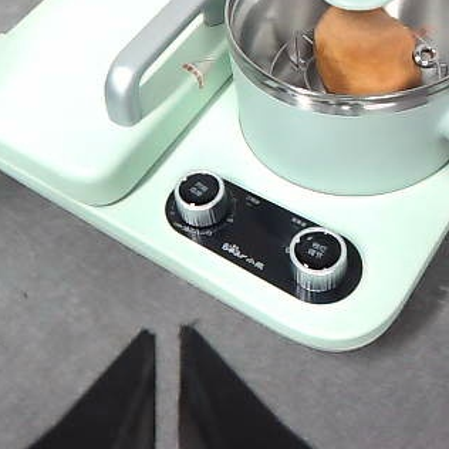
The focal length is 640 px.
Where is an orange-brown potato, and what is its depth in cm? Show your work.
Position in the image: (363, 49)
Endpoints: (316, 51), (412, 51)
Apparent span = 412 − 316 = 96 px
Actual span ≈ 5.7 cm
Distance from the camera = focal length × actual span ÷ apparent span = 640 × 5.7 ÷ 96 = 38.0 cm
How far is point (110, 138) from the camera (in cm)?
43.2
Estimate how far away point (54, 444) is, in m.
0.081
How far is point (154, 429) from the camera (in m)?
0.115
